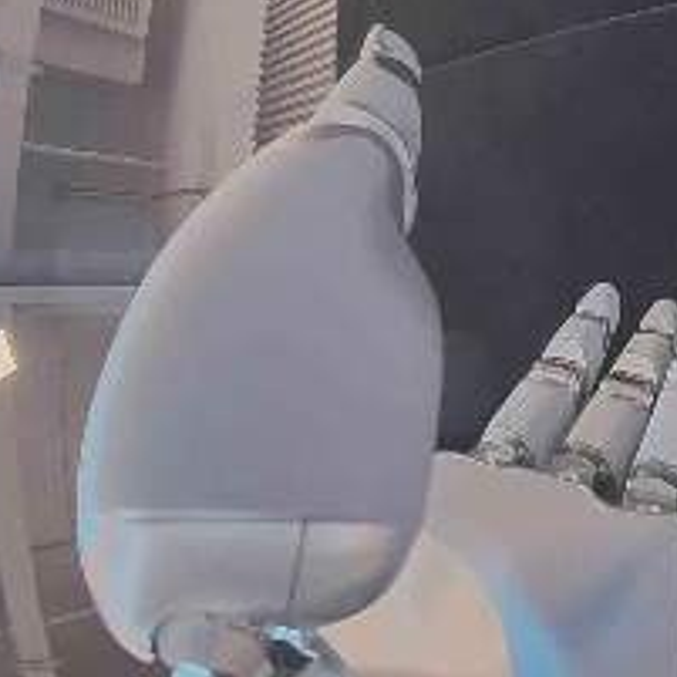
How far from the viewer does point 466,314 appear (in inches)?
30.76

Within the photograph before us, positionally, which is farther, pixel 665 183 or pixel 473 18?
pixel 473 18

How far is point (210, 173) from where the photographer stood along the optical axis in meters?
1.662

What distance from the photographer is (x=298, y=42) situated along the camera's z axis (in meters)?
1.249

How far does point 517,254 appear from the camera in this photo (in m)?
0.692

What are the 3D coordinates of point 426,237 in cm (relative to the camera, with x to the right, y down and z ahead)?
(16.6, -15.4, 85.0)

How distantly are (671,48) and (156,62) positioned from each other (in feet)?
6.983

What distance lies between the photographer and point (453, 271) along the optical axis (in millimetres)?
802

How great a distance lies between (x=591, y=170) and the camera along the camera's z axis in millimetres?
573

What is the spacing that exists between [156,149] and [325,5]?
1.145 meters

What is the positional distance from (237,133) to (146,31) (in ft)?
3.122

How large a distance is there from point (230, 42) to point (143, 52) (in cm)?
64.1

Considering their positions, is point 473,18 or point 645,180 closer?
point 645,180

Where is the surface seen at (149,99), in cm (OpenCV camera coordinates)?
(-93.7, -84.7, 198.3)

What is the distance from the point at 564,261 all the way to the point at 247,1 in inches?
55.51

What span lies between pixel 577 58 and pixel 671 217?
252mm

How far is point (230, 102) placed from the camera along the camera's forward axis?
1558mm

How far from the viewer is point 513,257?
2.292ft

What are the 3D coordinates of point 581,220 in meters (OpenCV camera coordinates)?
(0.357, -0.132, 0.594)

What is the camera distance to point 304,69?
122.7cm

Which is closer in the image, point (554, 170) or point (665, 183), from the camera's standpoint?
point (665, 183)
